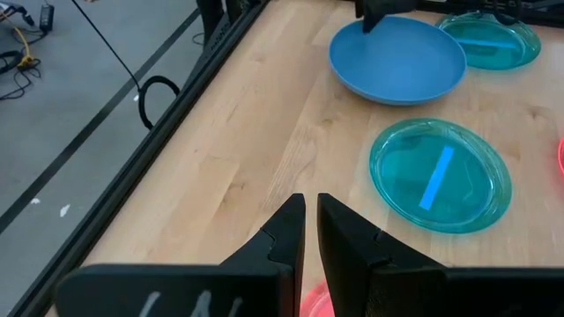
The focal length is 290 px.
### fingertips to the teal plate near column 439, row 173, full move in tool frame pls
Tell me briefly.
Move 7.0 in right, 3.0 in down and 8.8 in forward.

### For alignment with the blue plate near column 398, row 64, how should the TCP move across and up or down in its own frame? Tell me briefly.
Roughly 6.7 in right and 1.8 in up.

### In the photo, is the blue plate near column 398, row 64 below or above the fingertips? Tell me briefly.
The blue plate near column 398, row 64 appears above the fingertips in the photo.

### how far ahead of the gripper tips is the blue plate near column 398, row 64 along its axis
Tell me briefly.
14.9 in or so.

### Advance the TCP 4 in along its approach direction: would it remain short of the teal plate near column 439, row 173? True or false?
True.

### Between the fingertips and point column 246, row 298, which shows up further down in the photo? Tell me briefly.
In the photo, point column 246, row 298 appears further down.

